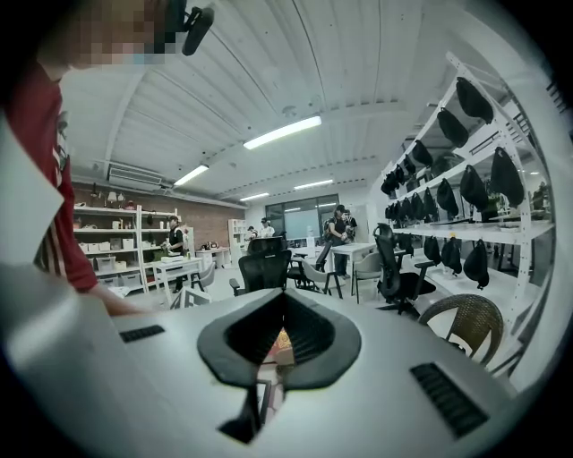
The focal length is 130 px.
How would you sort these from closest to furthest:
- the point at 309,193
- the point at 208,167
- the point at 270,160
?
1. the point at 208,167
2. the point at 270,160
3. the point at 309,193

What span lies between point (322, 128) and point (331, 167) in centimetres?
159.1

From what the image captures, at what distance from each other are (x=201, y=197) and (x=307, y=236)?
3868 mm

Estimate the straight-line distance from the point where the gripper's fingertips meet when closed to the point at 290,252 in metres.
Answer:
1.243

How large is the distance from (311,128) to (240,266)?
7.922 ft

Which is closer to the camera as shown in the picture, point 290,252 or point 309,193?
point 290,252

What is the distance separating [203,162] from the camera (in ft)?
8.677

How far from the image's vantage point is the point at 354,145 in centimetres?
256.2

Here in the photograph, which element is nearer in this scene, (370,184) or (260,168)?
(260,168)

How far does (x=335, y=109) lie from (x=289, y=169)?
2157mm

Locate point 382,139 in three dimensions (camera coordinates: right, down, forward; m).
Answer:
(2.038, -1.797, 2.229)

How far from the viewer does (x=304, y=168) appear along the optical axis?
367.3 cm

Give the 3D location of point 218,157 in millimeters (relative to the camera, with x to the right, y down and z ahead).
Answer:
(-1411, -1358, 2452)

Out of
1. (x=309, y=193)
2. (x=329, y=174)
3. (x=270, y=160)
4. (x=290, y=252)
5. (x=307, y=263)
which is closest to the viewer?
(x=290, y=252)

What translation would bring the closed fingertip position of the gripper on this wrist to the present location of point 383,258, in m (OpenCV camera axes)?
(1.167, 0.370, 1.281)

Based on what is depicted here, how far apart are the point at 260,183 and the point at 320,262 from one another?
129.57 inches

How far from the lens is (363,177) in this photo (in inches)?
163.63

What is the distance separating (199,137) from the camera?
1882 mm

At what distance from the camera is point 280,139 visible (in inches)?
93.00

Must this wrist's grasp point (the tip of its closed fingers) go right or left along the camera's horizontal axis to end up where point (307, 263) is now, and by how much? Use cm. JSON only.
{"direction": "right", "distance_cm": 26.6}

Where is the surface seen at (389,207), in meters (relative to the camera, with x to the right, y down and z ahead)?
(1.541, -0.248, 1.724)

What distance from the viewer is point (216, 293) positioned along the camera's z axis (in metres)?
2.393

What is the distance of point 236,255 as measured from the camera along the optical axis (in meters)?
4.764

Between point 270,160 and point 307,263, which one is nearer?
point 307,263

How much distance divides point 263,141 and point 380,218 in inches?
171.25

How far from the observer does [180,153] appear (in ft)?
7.043

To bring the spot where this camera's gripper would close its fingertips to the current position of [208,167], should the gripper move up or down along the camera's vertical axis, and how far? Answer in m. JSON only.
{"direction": "up", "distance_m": 1.152}
